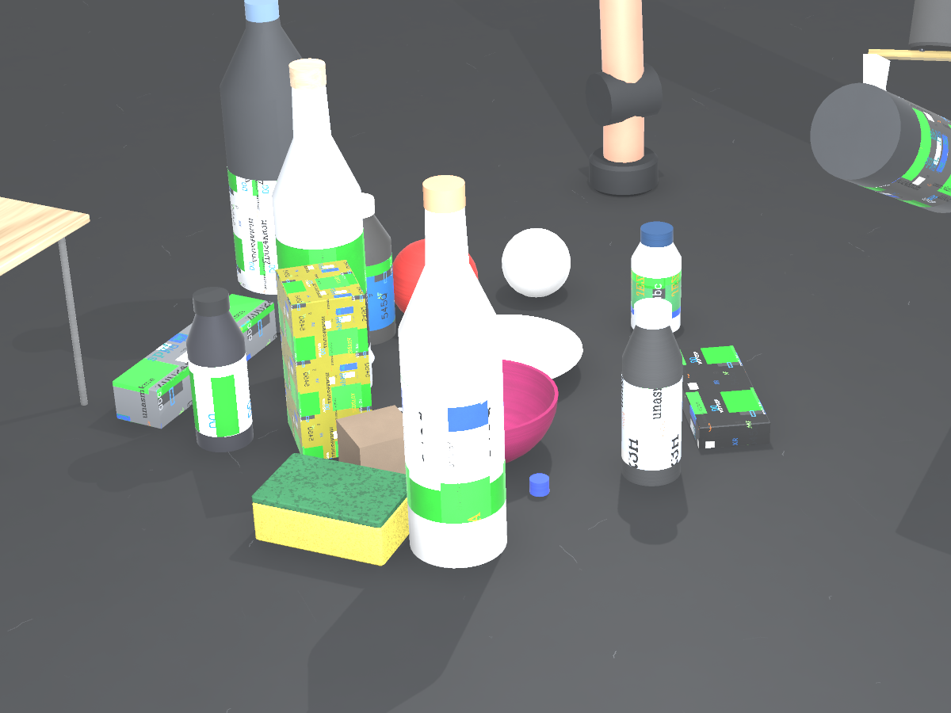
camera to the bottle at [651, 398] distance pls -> From where the picture was taken, the bottle at [651, 398] is about 1.57 metres away.
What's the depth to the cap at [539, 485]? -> Along the camera's viewing axis, the cap at [539, 485] is 1.59 metres out.
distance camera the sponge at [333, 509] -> The sponge at [333, 509] is at a depth of 1.51 metres.
